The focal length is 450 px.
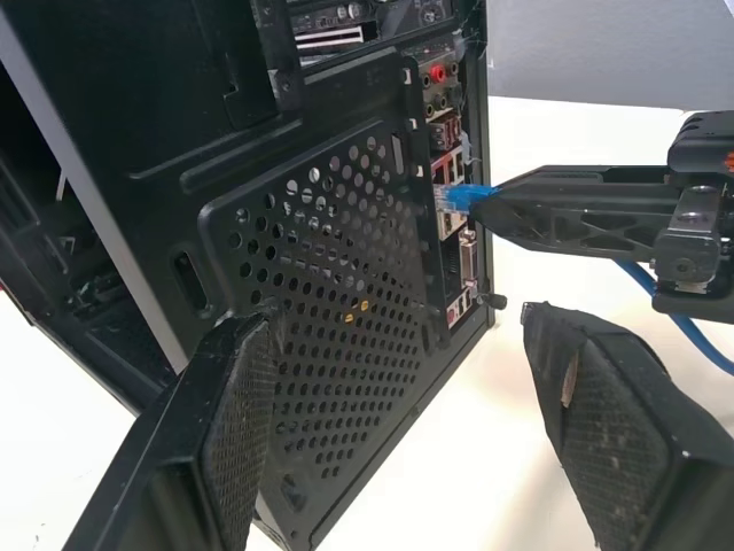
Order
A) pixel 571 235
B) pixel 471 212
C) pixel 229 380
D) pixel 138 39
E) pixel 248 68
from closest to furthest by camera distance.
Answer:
1. pixel 229 380
2. pixel 138 39
3. pixel 248 68
4. pixel 571 235
5. pixel 471 212

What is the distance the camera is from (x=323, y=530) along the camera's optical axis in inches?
8.00

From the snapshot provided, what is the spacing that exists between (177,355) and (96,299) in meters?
0.301

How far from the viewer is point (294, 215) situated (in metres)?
0.146

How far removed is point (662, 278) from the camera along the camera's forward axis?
0.440ft

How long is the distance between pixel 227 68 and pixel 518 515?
0.210 meters

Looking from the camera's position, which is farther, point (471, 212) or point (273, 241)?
point (471, 212)

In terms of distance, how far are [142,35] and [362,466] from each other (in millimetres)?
195

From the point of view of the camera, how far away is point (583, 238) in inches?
6.07

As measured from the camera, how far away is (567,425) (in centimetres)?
8.3

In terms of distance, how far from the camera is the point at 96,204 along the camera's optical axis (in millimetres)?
105

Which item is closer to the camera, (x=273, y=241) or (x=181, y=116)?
(x=181, y=116)

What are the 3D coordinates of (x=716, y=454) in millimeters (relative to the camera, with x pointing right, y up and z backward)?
(43, -22, -56)

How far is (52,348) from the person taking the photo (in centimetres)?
36.6

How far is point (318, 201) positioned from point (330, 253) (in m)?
0.022

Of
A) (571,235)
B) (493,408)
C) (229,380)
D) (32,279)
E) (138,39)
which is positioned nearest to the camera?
(229,380)

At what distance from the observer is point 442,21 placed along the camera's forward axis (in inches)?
7.44

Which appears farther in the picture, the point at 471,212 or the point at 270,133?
the point at 471,212

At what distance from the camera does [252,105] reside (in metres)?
0.126

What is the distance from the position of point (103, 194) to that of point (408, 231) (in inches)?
4.97

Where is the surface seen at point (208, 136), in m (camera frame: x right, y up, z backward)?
(-0.042, 0.037, -0.118)

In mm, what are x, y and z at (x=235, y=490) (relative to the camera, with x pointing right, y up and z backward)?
(-20, -33, -70)
